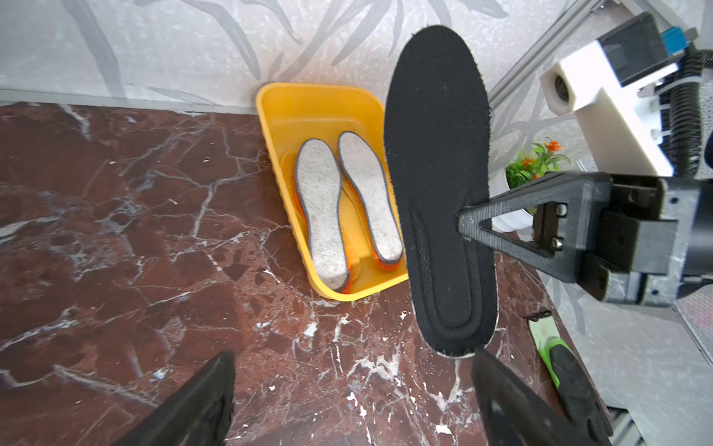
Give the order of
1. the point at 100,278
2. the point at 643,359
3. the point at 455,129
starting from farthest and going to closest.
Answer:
the point at 643,359, the point at 100,278, the point at 455,129

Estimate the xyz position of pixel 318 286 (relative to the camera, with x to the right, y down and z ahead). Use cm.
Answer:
(-4.5, 7.6, 31.1)

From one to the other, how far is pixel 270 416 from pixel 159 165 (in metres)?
0.35

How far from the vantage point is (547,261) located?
170mm

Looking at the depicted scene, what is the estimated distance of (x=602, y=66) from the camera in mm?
144

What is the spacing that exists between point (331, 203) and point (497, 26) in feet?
1.63

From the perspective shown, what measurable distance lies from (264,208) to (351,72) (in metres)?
0.31

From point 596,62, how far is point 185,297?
429mm

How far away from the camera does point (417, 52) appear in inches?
7.53

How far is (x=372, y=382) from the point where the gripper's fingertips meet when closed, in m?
0.31

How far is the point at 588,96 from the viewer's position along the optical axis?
15.1cm

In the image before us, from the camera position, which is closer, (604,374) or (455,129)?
(455,129)

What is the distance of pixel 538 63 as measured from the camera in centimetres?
58.9

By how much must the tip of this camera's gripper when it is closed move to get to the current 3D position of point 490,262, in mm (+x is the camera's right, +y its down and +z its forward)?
(107, -20, 103)

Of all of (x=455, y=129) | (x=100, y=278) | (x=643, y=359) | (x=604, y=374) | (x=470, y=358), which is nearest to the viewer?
(x=455, y=129)

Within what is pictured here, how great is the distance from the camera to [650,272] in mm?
133

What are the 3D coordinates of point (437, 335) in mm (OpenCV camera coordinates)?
(67, 87, 204)

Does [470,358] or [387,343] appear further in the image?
[470,358]

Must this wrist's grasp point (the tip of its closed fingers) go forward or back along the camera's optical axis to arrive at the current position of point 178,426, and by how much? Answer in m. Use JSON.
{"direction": "back", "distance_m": 0.029}

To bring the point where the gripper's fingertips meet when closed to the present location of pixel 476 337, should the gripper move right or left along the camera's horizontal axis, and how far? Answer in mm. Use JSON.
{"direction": "right", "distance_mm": 97}

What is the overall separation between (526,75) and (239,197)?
27.99 inches

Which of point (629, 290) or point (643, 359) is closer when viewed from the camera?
point (629, 290)

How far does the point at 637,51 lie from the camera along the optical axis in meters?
0.14

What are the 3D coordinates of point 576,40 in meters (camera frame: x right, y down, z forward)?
(0.476, -0.364, 0.536)

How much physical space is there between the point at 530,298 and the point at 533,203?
504 mm

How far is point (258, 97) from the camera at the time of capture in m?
0.39

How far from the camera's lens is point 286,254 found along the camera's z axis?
1.257 ft
